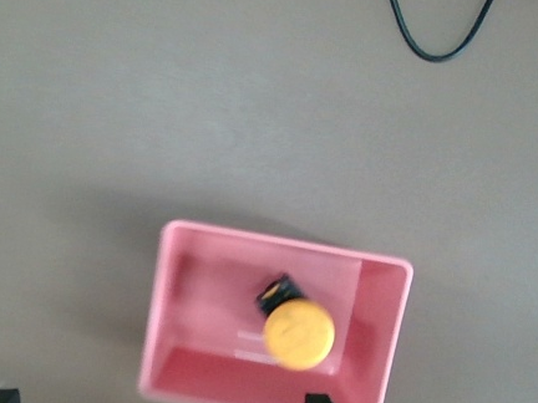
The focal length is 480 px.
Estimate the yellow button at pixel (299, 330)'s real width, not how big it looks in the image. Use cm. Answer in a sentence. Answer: Side to side, the width of the yellow button at pixel (299, 330) is about 3.9 cm.
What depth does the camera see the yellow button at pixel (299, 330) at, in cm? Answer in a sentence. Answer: Along the camera's viewing axis, the yellow button at pixel (299, 330) is 27.0 cm out.
